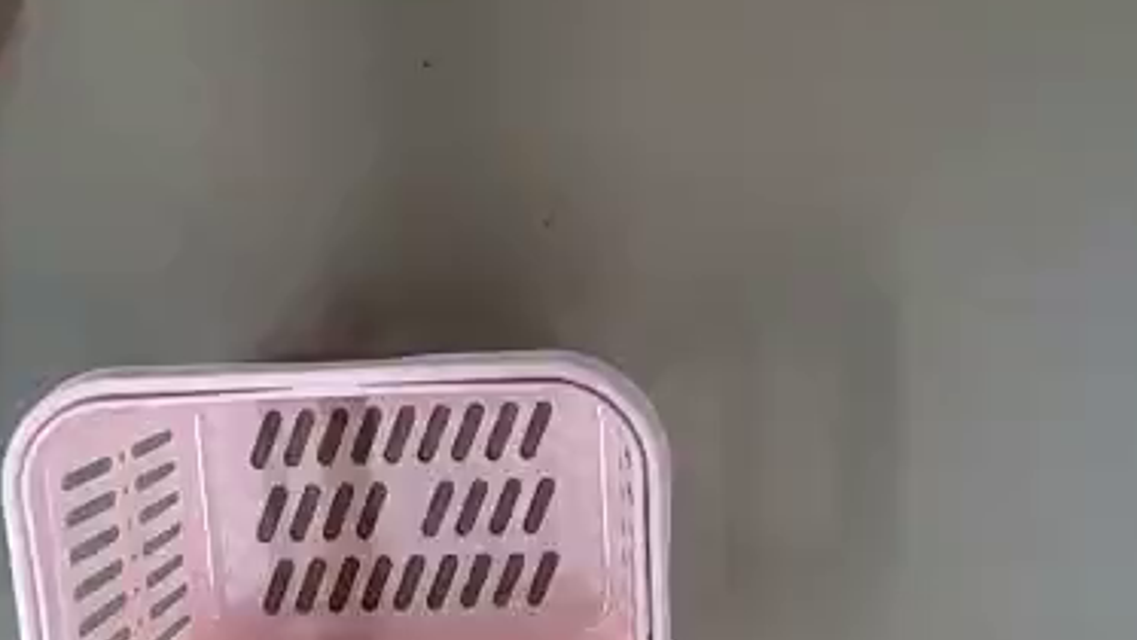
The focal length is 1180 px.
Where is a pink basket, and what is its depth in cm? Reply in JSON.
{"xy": [349, 592], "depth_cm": 64.5}
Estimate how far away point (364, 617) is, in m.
0.645
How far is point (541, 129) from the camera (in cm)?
60.5
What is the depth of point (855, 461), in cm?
62.5
